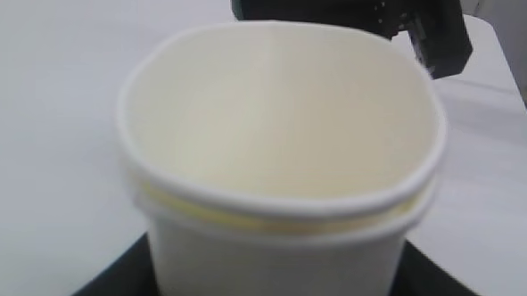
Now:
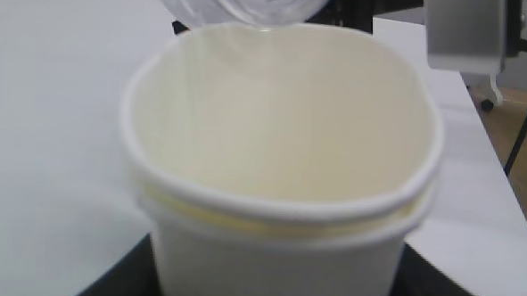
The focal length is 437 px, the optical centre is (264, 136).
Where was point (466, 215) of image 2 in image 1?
[505, 196]
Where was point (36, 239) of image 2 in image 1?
[109, 184]
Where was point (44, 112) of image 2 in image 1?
[113, 79]
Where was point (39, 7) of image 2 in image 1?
out of view
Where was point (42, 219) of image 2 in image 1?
[114, 169]
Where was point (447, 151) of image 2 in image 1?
[490, 137]
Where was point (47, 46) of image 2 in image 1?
[115, 22]
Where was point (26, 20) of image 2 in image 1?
out of view
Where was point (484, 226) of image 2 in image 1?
[523, 207]
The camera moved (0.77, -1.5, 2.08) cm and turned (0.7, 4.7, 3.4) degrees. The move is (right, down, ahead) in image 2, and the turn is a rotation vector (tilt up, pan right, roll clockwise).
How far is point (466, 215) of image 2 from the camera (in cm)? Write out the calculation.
Same point in image 1: (505, 196)
Lens distortion: small
Corrected for the turn = (505, 196) rotated by (-0.7, -4.7, -3.4) degrees = (464, 186)
Shift in y = 186 − 215 = -29 px
Pixels from centre = 186 − 136 = 50 px
Depth = (focal length × move down − pixels from centre × move ahead) / shift = (437 × (-1.5) − 50 × 2.08) / (-29) = (-655.5 − 104) / (-29) = -759.5 / (-29) = 26.2 cm
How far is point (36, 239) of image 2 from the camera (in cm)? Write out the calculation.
Same point in image 1: (109, 184)
Lens distortion: small
Corrected for the turn = (109, 184) rotated by (-0.7, -4.7, -3.4) degrees = (71, 202)
Shift in y = 202 − 239 = -37 px
Pixels from centre = 202 − 136 = 66 px
Depth = (focal length × move down − pixels from centre × move ahead) / shift = (437 × (-1.5) − 66 × 2.08) / (-37) = (-655.5 − 137.28) / (-37) = -792.78 / (-37) = 21.4 cm
